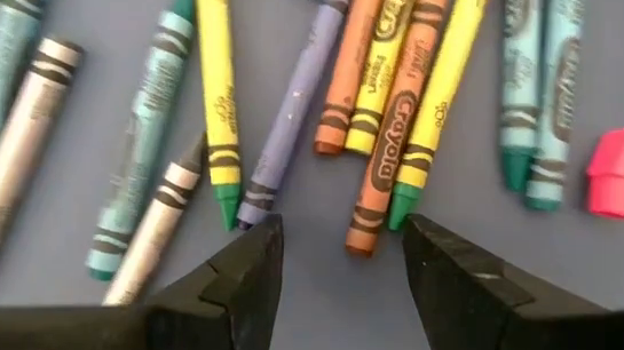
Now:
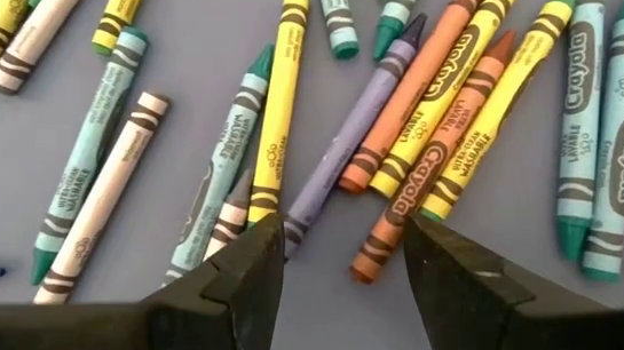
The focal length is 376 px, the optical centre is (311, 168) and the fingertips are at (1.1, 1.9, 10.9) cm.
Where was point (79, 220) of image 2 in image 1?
out of view
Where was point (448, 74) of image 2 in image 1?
[398, 9]
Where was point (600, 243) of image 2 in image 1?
[543, 171]
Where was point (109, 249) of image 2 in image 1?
[27, 218]
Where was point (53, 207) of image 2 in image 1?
out of view
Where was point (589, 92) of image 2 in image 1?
[527, 12]
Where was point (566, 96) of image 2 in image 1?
[504, 18]
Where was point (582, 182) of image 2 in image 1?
[524, 109]
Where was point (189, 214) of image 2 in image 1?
[115, 173]
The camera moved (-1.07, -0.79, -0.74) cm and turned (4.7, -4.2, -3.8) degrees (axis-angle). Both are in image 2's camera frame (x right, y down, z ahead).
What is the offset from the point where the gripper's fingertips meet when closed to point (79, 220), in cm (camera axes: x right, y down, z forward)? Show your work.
Same point in image 1: out of view, so can't triangulate
Depth by eye ≈ 12.0 cm
Right of the camera = (x - centre x) × depth / focal length = (79 - 311) × 12.0 / 376 = -7.4 cm
Down from the camera = (y - centre y) × depth / focal length = (220 - 168) × 12.0 / 376 = 1.7 cm
Offset = (right, down, depth) - fingertips = (-7.4, 1.7, 12.0) - (1.1, 1.9, 10.9) = (-8.5, -0.2, 1.1) cm
Between the fingers? no
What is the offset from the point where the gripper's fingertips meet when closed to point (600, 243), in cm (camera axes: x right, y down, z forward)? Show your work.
Same point in image 1: (543, 171)
Lens distortion: small
With the camera's turn undone = (543, 171) rotated by (-4.7, 4.2, 3.8) degrees = (583, 220)
Parallax in y = 220 - 243 = -23 px
Pixels from centre = 220 - 168 = 52 px
Depth = (focal length × move down - pixels from centre × move ahead) / parallax = (376 × (-0.79) - 52 × (-0.74)) / (-23) = (-297.04 - (-38.48)) / (-23) = -258.56 / (-23) = 11.2 cm
Right of the camera = (x - centre x) × depth / focal length = (600 - 311) × 11.2 / 376 = 8.6 cm
Down from the camera = (y - centre y) × depth / focal length = (243 - 168) × 11.2 / 376 = 2.2 cm
Offset = (right, down, depth) - fingertips = (8.6, 2.2, 11.2) - (1.1, 1.9, 10.9) = (7.5, 0.3, 0.3) cm
Between the fingers? no
